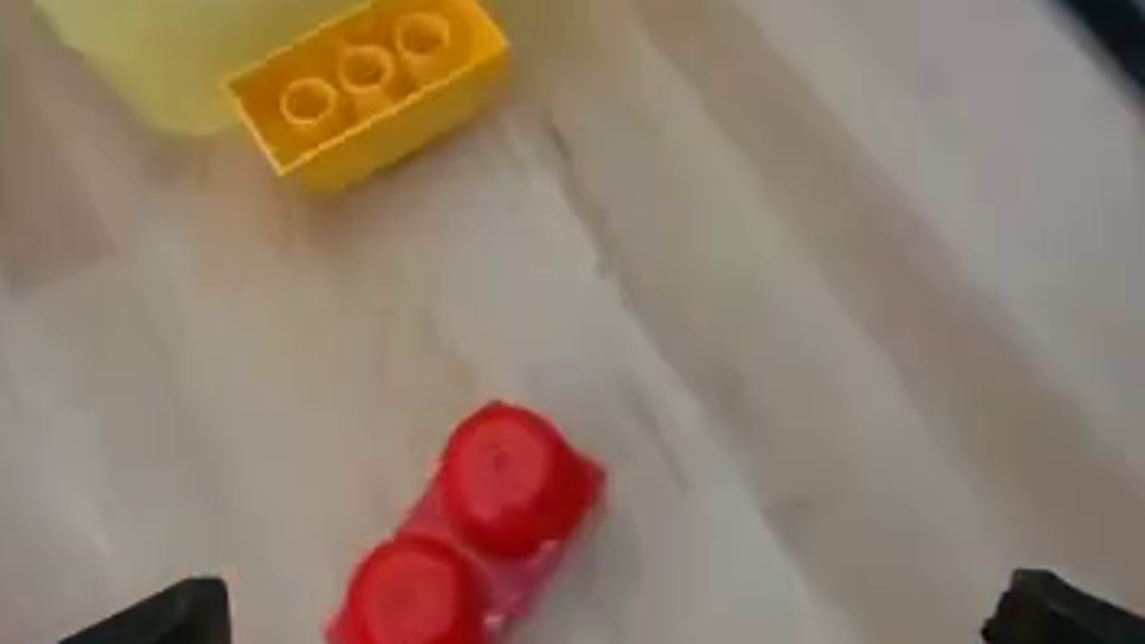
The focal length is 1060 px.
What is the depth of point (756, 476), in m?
0.242
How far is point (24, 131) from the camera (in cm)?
28.0
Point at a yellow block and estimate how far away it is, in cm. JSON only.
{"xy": [395, 69], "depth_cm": 25.6}
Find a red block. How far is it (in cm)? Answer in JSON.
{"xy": [447, 583], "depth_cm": 20.0}
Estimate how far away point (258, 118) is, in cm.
25.6
